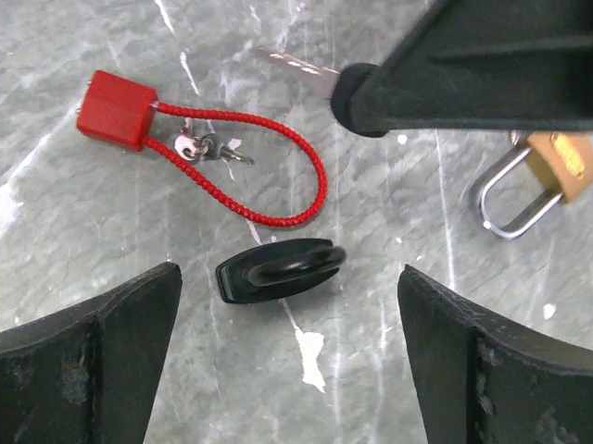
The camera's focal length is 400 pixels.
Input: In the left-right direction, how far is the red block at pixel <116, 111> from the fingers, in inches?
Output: Left: 3.6 in.
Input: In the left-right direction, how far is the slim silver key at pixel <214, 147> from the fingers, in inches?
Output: Left: 1.8 in.
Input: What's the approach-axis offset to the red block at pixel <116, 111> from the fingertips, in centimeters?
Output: 9.1 cm.
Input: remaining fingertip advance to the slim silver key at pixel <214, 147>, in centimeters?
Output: 9.9 cm.
